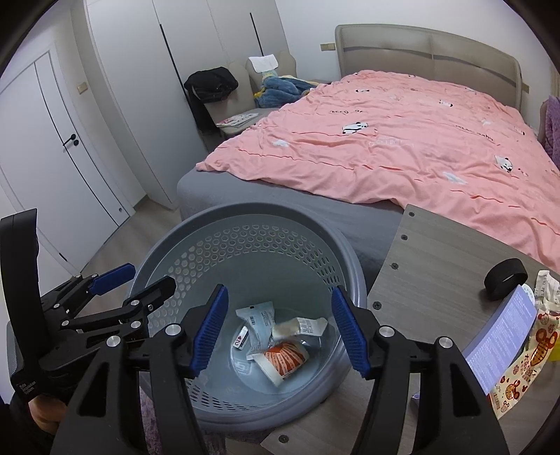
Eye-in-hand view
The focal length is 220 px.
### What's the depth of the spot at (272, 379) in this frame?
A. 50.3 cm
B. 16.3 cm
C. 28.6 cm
C

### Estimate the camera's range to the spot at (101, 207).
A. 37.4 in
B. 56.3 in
B

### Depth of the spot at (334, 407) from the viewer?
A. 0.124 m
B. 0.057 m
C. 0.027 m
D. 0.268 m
A

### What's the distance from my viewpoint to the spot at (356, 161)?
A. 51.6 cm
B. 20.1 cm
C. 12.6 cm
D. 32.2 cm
A

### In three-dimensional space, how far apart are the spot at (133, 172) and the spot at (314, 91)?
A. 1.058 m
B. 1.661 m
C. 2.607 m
B

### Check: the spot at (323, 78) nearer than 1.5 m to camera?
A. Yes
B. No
B

